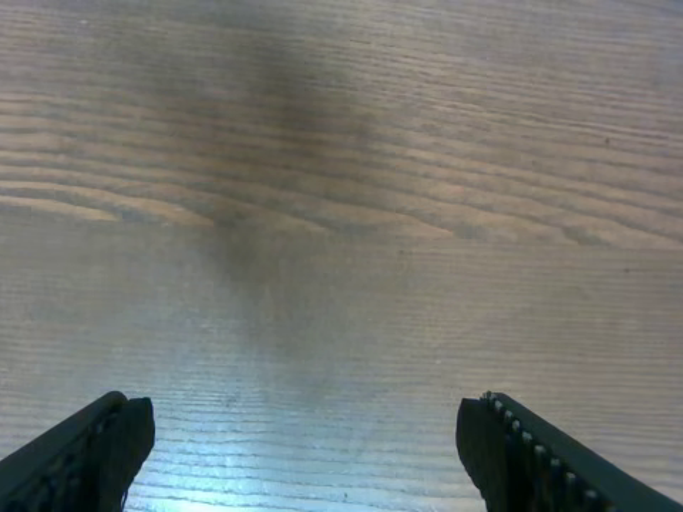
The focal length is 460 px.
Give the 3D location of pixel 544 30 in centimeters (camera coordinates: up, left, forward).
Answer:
(17.3, -15.4, 36.4)

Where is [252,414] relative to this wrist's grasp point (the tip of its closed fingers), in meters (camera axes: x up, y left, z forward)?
(-0.064, 0.047, 0.186)

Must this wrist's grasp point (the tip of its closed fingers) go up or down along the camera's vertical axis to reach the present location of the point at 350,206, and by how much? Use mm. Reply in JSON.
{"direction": "up", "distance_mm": 67}

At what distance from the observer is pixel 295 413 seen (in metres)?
0.286

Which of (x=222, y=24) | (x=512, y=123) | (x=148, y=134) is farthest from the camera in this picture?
(x=512, y=123)

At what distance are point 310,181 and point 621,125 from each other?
0.242 m

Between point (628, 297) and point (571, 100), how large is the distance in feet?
0.495

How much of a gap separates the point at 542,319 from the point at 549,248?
51 millimetres

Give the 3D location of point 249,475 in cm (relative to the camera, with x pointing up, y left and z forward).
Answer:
(-13.3, 5.6, 27.5)

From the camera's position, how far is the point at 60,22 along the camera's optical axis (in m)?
0.296

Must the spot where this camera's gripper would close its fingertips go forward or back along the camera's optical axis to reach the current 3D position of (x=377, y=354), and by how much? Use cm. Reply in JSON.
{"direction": "forward", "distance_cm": 20.6}

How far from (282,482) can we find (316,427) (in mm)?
38

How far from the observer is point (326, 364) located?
294 millimetres

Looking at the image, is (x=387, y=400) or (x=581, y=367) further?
(x=581, y=367)

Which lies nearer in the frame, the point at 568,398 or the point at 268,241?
the point at 268,241

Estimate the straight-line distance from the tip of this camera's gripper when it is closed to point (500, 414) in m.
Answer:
0.038

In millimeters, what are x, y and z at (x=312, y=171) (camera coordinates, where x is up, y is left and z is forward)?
(57, 20, 311)

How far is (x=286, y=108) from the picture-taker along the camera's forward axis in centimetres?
31.5

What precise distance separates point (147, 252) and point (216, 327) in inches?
2.55

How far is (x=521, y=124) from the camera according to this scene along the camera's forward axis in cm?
34.7

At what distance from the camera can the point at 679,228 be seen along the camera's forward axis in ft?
1.173

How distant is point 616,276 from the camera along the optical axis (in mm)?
342

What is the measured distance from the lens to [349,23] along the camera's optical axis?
1.098 ft

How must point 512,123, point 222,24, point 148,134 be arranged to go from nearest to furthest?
1. point 148,134
2. point 222,24
3. point 512,123

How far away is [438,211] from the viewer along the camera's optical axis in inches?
12.75

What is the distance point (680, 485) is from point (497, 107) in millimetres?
288

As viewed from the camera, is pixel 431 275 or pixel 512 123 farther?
pixel 512 123
